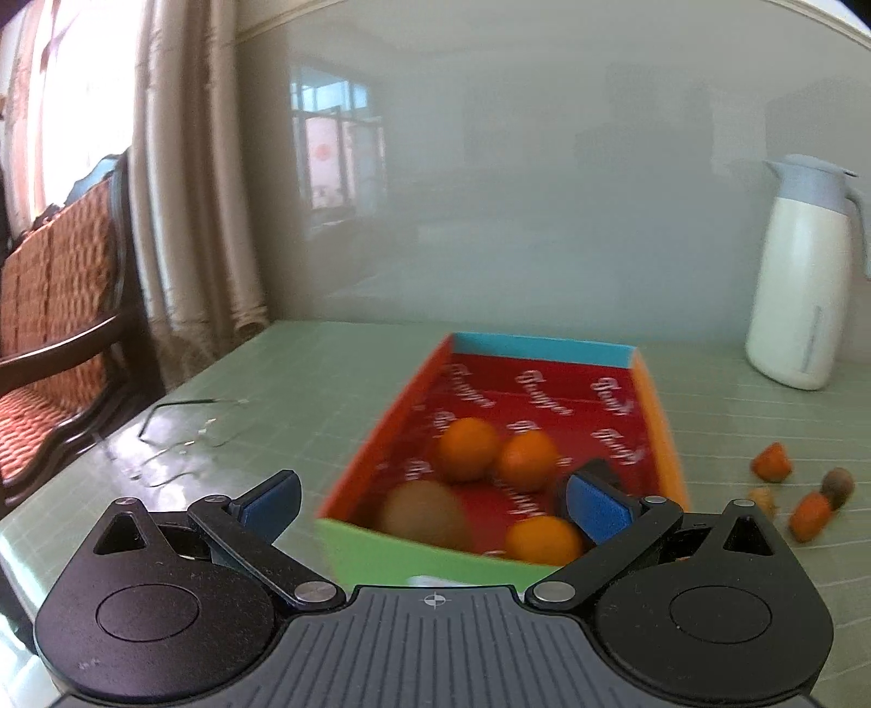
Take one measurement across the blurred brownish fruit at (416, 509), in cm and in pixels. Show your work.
True size ≈ 4.2 cm
Edge pixels: (385, 502), (468, 521)
Size in pixels = √((468 − 385)² + (521 − 502)²) = 85 px
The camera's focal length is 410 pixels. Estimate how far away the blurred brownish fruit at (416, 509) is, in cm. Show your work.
Depth = focal length × true size ÷ size in pixels = 410 × 4.2 ÷ 85 = 20.3 cm
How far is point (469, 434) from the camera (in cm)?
25.7
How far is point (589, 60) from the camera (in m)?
0.374
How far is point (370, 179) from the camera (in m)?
0.536
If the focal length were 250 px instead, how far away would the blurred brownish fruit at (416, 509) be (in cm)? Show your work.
Depth = focal length × true size ÷ size in pixels = 250 × 4.2 ÷ 85 = 12.4 cm
